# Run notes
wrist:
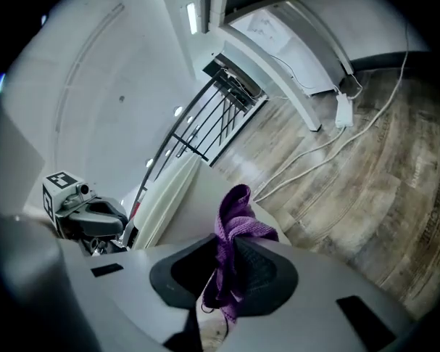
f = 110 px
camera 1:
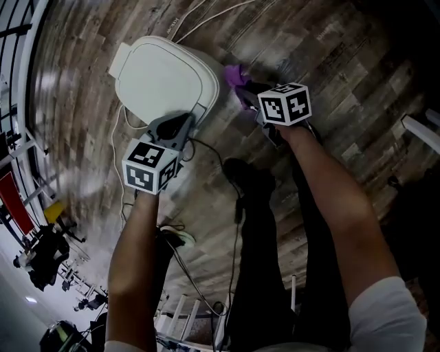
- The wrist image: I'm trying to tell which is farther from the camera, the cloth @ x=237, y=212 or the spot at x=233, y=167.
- the spot at x=233, y=167
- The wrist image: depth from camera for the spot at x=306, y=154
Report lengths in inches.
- about 17.1 inches
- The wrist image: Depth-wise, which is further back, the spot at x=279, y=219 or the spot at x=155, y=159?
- the spot at x=155, y=159
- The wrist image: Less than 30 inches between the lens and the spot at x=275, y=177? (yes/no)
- yes
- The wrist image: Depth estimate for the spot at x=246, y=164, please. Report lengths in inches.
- about 36.3 inches
